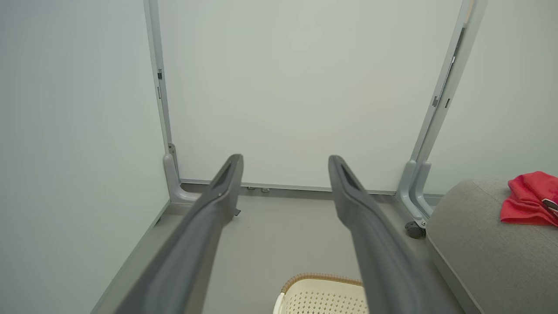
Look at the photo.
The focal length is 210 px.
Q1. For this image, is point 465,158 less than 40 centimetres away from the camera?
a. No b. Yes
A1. a

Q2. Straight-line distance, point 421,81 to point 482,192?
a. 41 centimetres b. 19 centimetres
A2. a

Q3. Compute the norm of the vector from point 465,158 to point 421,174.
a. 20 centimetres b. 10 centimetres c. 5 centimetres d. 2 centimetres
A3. a

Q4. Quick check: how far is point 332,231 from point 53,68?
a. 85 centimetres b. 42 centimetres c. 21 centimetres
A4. a

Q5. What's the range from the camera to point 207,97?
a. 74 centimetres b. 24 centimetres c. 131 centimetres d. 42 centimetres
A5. a

